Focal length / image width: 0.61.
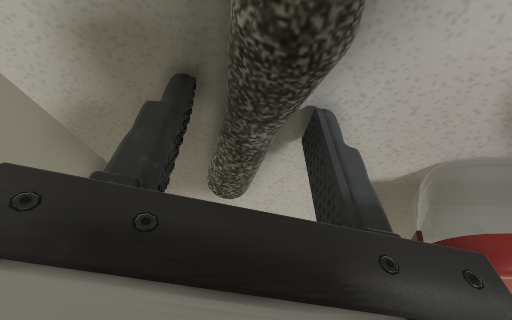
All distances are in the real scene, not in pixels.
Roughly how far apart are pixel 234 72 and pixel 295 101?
23 millimetres

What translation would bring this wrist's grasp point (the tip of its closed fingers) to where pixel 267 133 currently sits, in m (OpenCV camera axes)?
(0.006, 0.013, -0.021)

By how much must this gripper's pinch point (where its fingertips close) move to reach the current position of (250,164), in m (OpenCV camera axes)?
(-0.001, 0.026, 0.004)

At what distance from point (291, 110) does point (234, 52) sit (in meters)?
0.030

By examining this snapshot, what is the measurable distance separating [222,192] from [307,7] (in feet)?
0.416

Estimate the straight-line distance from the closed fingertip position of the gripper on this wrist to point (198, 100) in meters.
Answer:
0.030

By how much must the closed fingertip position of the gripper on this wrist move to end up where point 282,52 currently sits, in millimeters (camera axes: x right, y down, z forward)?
(9, -5, -66)

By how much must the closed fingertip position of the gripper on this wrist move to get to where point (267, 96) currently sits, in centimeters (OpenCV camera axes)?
(0.5, 0.3, -4.7)

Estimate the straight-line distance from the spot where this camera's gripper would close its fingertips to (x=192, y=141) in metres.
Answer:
0.057

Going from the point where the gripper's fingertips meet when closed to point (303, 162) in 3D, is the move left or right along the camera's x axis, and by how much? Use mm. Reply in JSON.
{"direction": "right", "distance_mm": 32}

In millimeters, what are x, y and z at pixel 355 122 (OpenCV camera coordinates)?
(52, -20, 164)

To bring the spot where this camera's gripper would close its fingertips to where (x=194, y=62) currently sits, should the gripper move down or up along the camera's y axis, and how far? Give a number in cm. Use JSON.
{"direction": "up", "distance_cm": 2.0}

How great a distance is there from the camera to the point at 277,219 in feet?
0.224

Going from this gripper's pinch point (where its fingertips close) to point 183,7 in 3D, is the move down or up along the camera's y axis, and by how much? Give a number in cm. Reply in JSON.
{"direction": "up", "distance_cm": 3.4}

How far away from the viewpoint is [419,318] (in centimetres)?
5.9

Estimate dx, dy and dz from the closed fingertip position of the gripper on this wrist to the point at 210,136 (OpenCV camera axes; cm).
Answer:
(-2.5, 1.0, 3.5)

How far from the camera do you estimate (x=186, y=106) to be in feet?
0.400

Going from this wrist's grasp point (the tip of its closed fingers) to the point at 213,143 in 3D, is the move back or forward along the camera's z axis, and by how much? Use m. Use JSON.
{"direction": "forward", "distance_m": 0.041}

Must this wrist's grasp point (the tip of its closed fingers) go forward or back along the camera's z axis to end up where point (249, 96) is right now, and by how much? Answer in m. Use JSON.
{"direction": "back", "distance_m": 0.043}

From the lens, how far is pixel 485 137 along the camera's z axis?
0.539 feet
